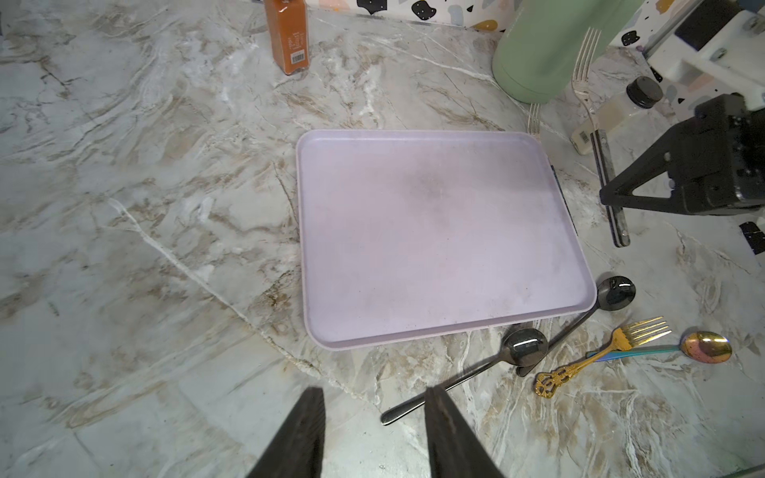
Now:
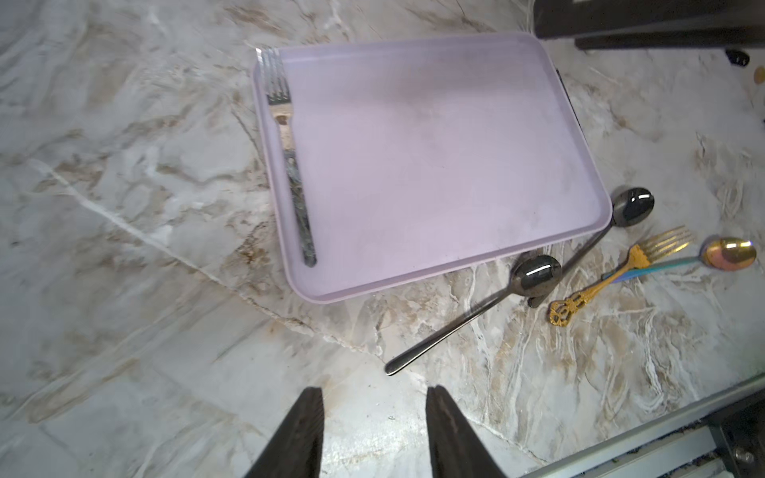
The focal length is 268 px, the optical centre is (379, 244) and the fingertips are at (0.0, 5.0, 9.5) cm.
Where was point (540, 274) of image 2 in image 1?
[527, 346]
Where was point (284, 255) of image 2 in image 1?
[304, 302]
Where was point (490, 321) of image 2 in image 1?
[480, 385]
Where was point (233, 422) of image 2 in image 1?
[239, 451]
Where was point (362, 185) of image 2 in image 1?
[376, 248]
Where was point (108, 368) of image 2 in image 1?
[140, 386]
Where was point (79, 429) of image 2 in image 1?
[106, 439]
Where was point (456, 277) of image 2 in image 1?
[452, 339]
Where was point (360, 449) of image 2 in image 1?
out of view
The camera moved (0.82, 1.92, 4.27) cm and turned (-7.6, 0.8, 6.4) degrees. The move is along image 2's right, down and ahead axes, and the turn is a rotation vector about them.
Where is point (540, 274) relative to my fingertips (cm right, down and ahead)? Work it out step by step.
In image 1: (527, 346)
Lens distortion: small, but non-square pixels can throw off triangulation
Depth ≈ 27.0 cm
Right of the camera ≈ 16.2 cm
Down from the camera ≈ 2.8 cm
From the fingertips = (right, down, depth) − fingertips = (16.2, 2.8, 27.0) − (0.0, 5.0, 9.5) = (16.2, -2.2, 17.5) cm
Between the fingers? no
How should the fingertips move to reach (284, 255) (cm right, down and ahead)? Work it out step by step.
In image 1: (304, 302)
Lens distortion: small
Without the rotation = (304, 302) rotated by (7.6, -0.8, -6.4) degrees = (306, 274)
Shift in x = 306 − 284 = 22 px
Pixels from centre = 306 − 379 = -73 px
Depth = (focal length × move right − pixels from centre × move ahead) / shift = (268 × 0.82 − (-73) × 4.27) / 22 = (219.76 − (-311.71)) / 22 = 531.47 / 22 = 24.2 cm
Right of the camera = (x − centre x) × depth / focal length = (284 − 379) × 24.2 / 268 = -8.6 cm
Down from the camera = (y − centre y) × depth / focal length = (255 − 244) × 24.2 / 268 = 1.0 cm
From the fingertips = (right, down, depth) − fingertips = (-8.6, 1.0, 24.2) − (0.0, 5.0, 9.5) = (-8.6, -4.0, 14.7) cm
Between the fingers? no
